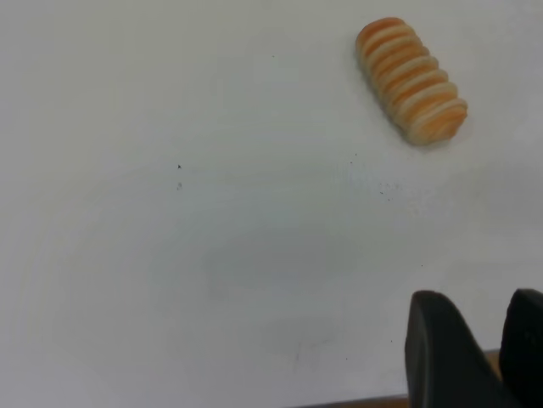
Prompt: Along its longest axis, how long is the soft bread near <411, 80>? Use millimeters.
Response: Based on the photo, the length of the soft bread near <411, 80> is estimated at 143 mm.

